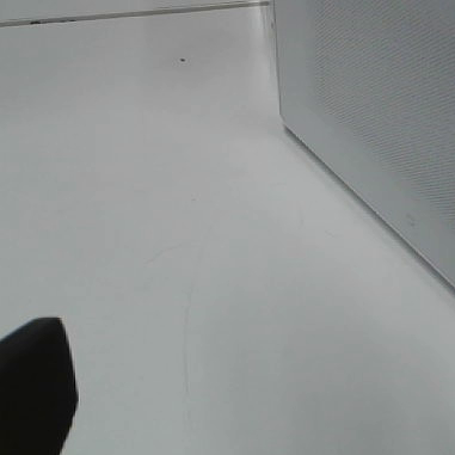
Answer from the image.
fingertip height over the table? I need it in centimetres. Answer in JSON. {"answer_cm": 25.2}
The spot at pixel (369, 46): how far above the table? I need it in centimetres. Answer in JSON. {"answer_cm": 15.0}
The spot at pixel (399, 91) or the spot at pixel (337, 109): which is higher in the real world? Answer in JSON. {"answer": "spot at pixel (399, 91)"}
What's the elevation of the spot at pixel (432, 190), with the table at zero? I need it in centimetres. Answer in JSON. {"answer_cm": 8.0}
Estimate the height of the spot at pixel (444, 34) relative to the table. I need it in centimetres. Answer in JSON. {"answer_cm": 18.9}
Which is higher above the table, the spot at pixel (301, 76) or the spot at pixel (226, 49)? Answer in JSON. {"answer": "spot at pixel (301, 76)"}
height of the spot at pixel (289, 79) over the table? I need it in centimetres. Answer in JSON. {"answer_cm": 6.8}
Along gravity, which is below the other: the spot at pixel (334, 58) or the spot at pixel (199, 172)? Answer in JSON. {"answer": "spot at pixel (199, 172)"}
